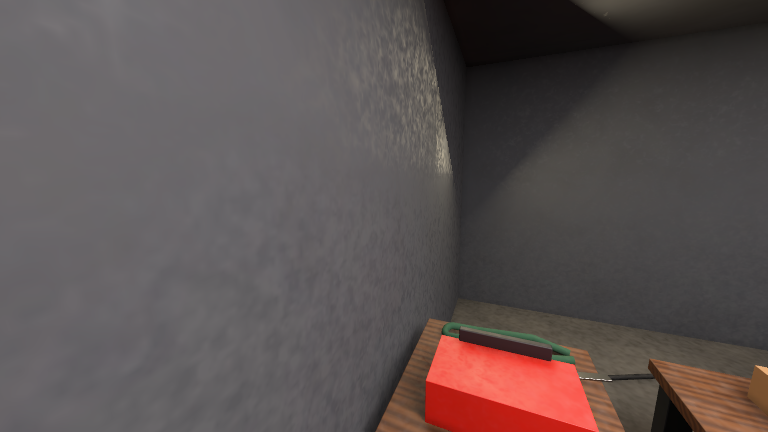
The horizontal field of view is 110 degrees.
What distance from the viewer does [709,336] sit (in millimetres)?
2809

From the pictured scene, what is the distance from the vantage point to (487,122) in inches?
129.60

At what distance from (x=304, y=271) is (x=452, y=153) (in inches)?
90.65

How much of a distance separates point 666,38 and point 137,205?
4.097 m

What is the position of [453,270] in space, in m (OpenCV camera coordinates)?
(0.825, 0.647, 3.213)

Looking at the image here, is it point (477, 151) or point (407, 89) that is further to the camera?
point (477, 151)

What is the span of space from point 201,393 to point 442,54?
2300 mm

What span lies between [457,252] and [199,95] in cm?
332.9

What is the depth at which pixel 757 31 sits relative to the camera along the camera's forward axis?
234.9 cm

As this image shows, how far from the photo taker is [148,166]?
0.377m

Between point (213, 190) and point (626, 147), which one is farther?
point (626, 147)

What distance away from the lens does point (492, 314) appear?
3369 mm

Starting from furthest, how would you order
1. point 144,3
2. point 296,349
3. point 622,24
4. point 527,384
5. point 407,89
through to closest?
point 622,24 → point 407,89 → point 527,384 → point 296,349 → point 144,3

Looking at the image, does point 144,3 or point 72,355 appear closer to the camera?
point 72,355

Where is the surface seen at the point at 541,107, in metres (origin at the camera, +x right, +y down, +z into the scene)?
(1.775, -1.223, 3.052)

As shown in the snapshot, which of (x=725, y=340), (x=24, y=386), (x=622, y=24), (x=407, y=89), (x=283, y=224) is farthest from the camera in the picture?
(x=725, y=340)

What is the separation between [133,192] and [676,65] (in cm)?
407.4

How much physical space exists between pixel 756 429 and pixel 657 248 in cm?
243.2

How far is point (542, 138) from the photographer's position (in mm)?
3097

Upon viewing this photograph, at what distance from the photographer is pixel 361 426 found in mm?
1073

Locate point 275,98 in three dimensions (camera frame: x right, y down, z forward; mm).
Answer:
(-232, -251, 578)

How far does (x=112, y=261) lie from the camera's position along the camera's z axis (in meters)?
0.347

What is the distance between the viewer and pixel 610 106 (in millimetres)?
2816
